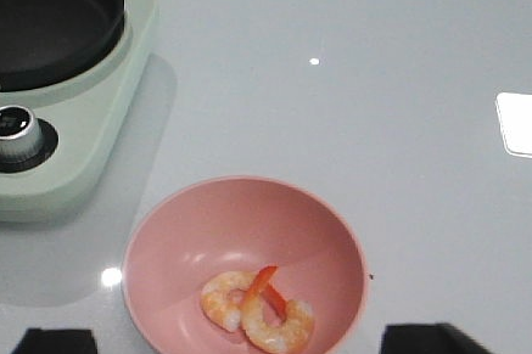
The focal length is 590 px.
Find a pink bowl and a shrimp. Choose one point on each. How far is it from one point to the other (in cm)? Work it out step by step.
Pink bowl: at (220, 225), depth ≈ 37.4 cm
Shrimp: at (220, 307), depth ≈ 35.8 cm
Offset across the image ≈ 4.9 cm
Depth offset = 37.4 - 35.8 = 1.6 cm
Straight-line distance = sqrt(offset across the image^2 + depth offset^2) = sqrt(4.9^2 + 1.6^2) = 5.2 cm
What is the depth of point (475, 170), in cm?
44.9
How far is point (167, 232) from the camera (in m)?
0.357
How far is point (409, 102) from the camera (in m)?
0.498
